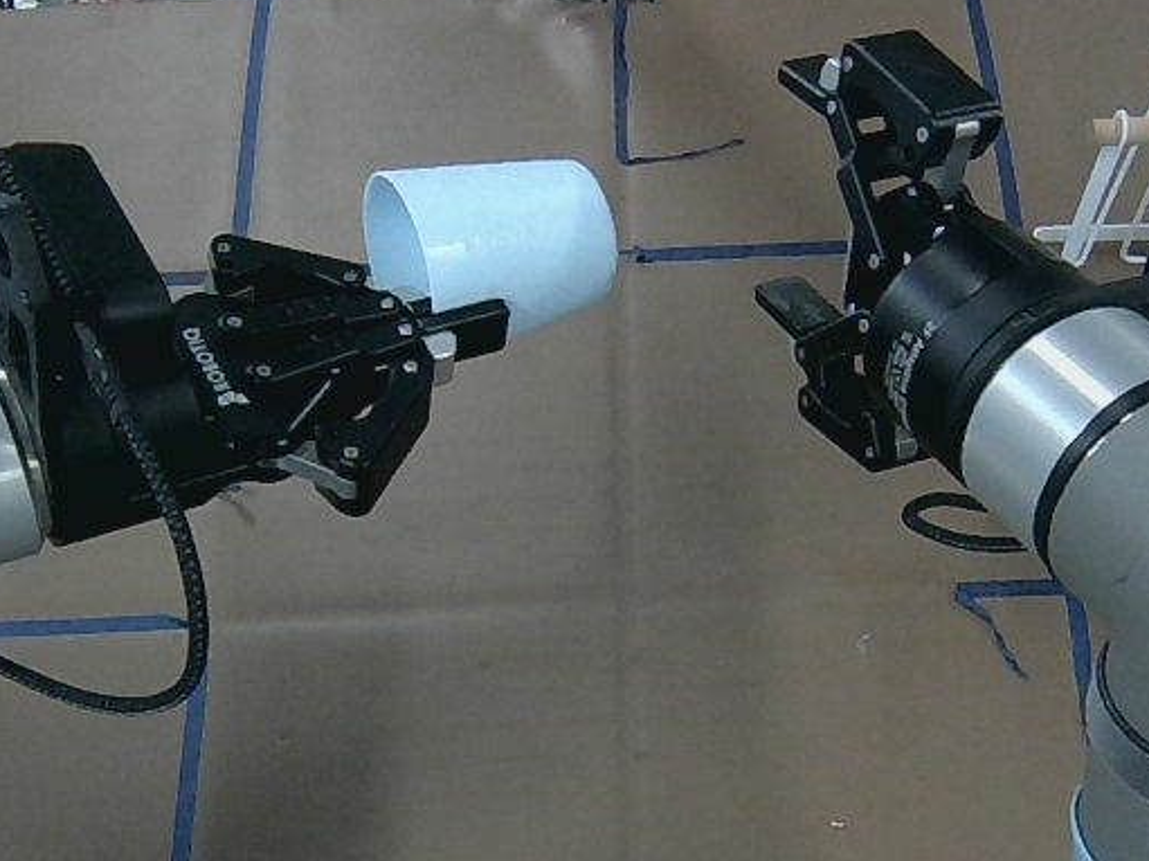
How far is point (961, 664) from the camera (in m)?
0.862
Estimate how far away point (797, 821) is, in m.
0.831
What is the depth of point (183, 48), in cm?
108.5
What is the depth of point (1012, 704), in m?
0.850
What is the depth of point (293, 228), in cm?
100.5
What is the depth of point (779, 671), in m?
0.863
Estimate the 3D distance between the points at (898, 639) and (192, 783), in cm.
39.5
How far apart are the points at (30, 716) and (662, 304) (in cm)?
44.3
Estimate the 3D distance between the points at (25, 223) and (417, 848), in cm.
44.4
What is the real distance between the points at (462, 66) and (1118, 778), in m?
0.755
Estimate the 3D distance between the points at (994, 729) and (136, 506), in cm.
49.3
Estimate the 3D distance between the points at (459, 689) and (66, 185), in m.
0.435
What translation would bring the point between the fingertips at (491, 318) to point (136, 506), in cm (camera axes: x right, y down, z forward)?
-11.4, 7.9, -7.7
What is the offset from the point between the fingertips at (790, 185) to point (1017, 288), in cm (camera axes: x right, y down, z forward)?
5.3, 7.0, -13.5
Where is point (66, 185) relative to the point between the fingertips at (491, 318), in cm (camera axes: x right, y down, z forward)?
-12.1, -1.6, -12.6
